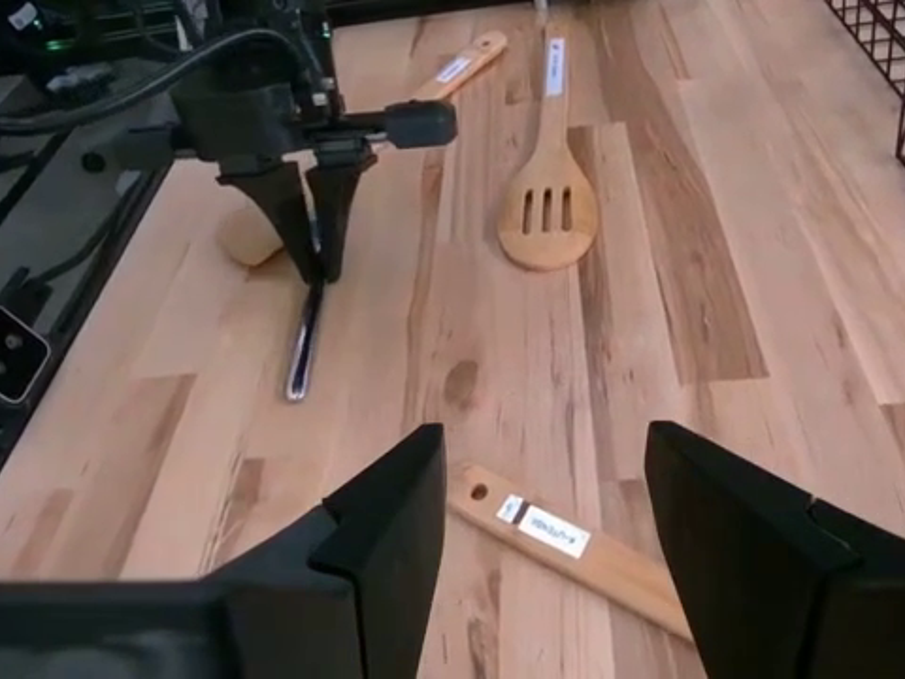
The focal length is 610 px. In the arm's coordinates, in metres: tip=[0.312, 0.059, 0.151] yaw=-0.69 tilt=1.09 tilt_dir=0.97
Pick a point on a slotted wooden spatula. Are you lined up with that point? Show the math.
Slotted wooden spatula: pixel (551, 210)
Going straight down, the gripper lands at: (603, 667)
Gap right in the image: about -0.004 m
Gap up in the image: about 0.253 m
Image right, in the arm's axes = (cos(yaw), sin(yaw)) = (cos(-0.69), sin(-0.69)) = (0.771, -0.637)
Image up, in the arm's axes = (-sin(yaw), cos(yaw)) = (0.637, 0.771)
Move = gap right * image right + gap up * image up = -0.004 * (0.771, -0.637) + 0.253 * (0.637, 0.771) = (0.158, 0.198) m
Goal = tip + move = (0.312, 0.059) + (0.158, 0.198) = (0.470, 0.257) m
Distance to move = sqrt(0.158^2 + 0.198^2) = 0.253 m
Lined up (within 0.02 m)? 0.253 >= 0.02, so no
